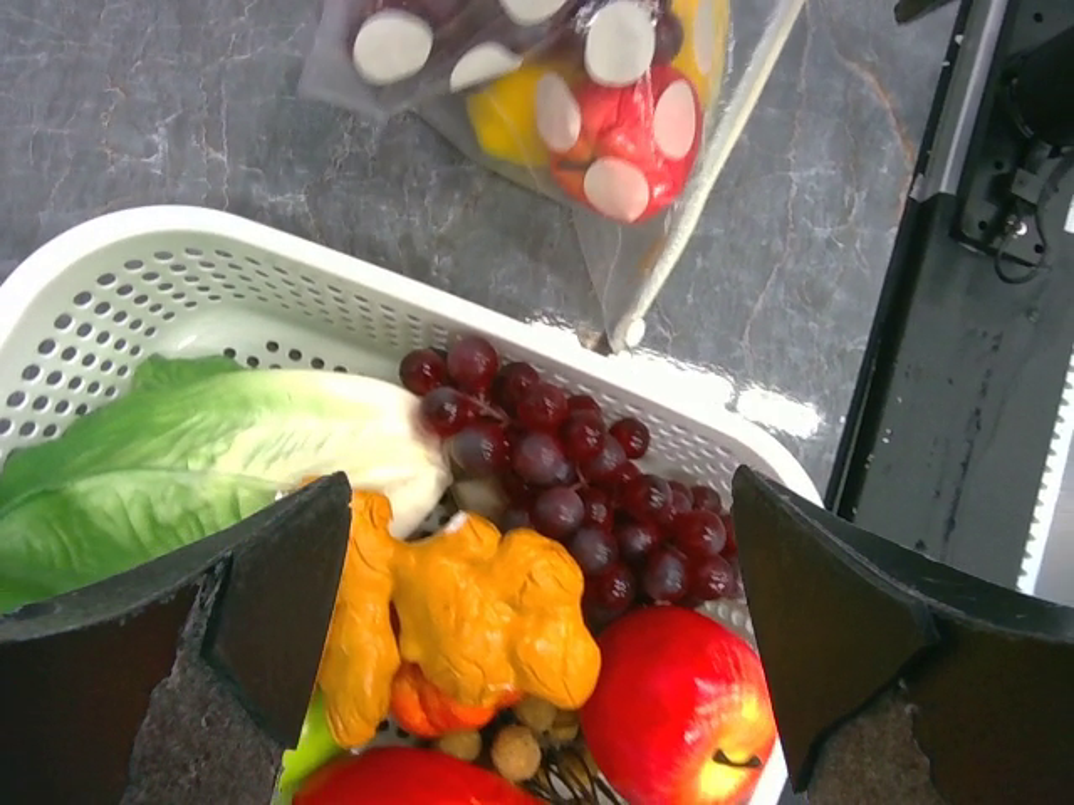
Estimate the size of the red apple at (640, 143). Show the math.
True span ≈ 6.5 cm
Edges: (549, 151), (701, 139)
Apparent span = sqrt((701 - 549)^2 + (151 - 139)^2) = 152 px
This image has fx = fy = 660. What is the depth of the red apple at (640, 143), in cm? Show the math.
Distance = focal length * true span / apparent span = 660 * 6.5 / 152 = 28.2 cm
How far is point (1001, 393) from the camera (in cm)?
39.6
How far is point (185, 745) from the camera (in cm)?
8.2
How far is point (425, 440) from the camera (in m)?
0.27
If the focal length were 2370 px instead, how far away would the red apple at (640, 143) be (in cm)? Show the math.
Distance = focal length * true span / apparent span = 2370 * 6.5 / 152 = 101.3 cm
